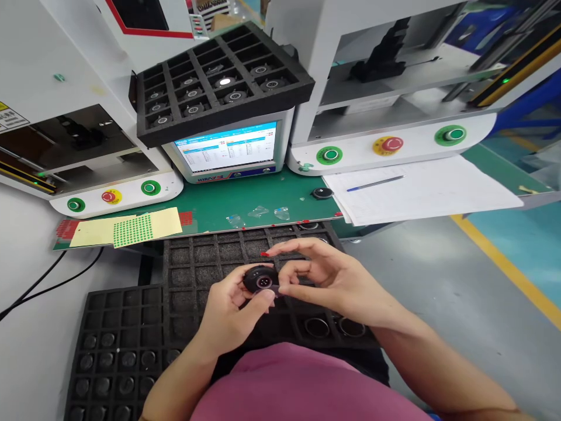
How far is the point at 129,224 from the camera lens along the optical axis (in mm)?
440

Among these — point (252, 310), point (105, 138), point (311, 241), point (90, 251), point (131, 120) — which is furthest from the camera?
point (90, 251)

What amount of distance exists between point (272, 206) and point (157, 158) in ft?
1.10

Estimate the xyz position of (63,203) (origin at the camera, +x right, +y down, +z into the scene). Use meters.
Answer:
(-0.645, -0.029, 0.387)

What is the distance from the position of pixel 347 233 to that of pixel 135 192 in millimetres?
972

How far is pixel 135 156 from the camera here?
460 millimetres

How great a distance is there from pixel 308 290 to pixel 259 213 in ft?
1.03

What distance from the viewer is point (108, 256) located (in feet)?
2.00

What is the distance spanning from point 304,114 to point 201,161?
252 millimetres

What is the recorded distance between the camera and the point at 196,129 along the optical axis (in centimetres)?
31.4

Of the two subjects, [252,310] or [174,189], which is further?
[174,189]

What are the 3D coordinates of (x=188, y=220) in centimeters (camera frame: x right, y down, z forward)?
(-24.2, 3.7, 46.3)

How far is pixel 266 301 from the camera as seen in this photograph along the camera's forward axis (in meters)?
0.19

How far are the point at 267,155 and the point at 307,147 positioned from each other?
0.335 ft

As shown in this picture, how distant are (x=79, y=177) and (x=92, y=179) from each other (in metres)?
0.04

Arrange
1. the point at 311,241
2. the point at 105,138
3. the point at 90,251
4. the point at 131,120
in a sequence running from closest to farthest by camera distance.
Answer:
1. the point at 311,241
2. the point at 131,120
3. the point at 105,138
4. the point at 90,251

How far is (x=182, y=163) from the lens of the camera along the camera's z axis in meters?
0.42

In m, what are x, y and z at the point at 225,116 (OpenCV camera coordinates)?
(-0.091, -0.215, 0.310)

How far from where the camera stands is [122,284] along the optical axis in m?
0.67

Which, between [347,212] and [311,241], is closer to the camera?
[311,241]

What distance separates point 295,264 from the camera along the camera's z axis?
243mm

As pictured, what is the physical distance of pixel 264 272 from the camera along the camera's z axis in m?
0.23
